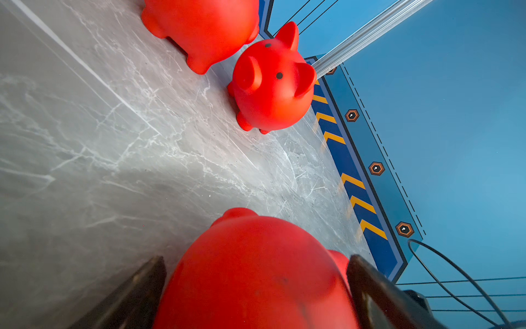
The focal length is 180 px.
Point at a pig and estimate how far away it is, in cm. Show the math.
Location: (271, 87)
Opposite edges: (233, 97), (310, 65)
Size in pixels = √((310 - 233)² + (97 - 65)²) = 83 px
Real size ≈ 9.1 cm
Distance from the camera = focal length · real size / size in pixels = 180 · 9.1 / 83 = 19.7 cm
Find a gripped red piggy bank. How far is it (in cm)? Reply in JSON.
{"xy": [211, 26], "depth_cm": 16.9}
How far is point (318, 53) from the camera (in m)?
0.687
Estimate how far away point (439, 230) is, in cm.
54.9
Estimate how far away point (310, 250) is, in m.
0.088
